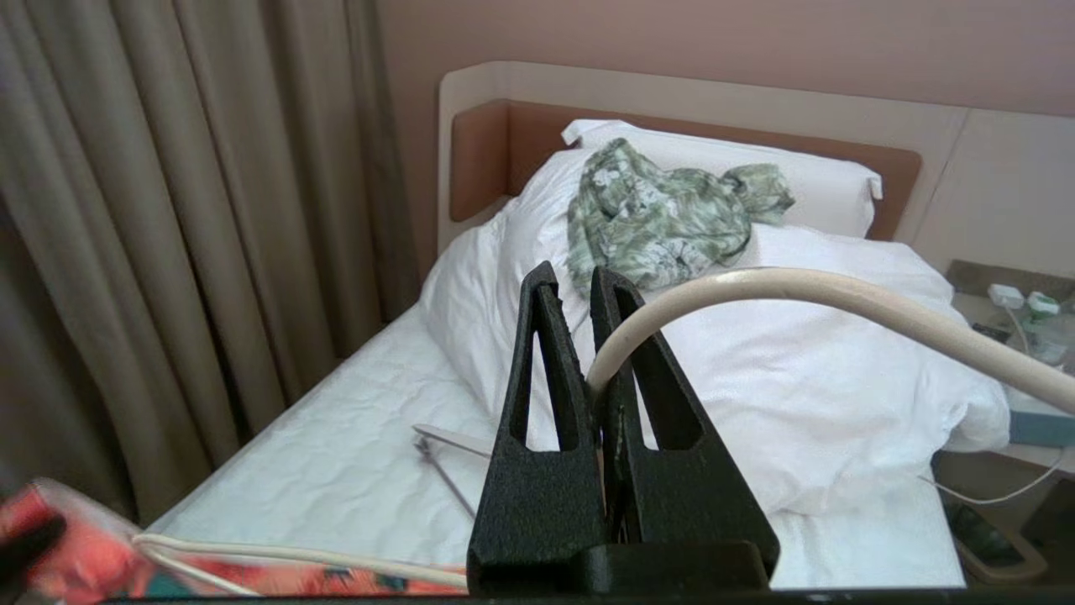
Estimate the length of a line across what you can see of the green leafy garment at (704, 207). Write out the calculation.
Physical span ≈ 43.8 cm
Opposite edges: (568, 219), (794, 200)
Apparent span = √((794 - 568)² + (219 - 200)²) = 227 px
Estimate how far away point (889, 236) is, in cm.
148.1
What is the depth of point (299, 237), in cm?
173.5
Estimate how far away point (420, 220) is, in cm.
205.6
